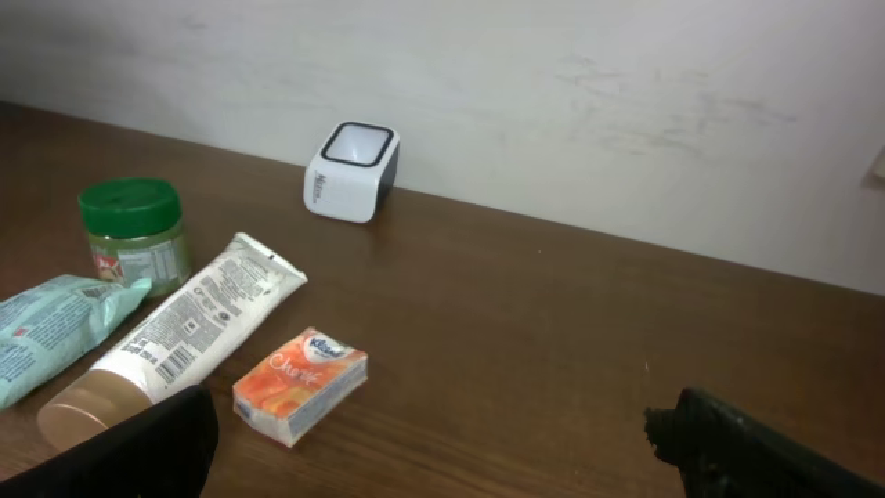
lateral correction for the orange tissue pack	Left
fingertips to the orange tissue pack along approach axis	0.15 metres
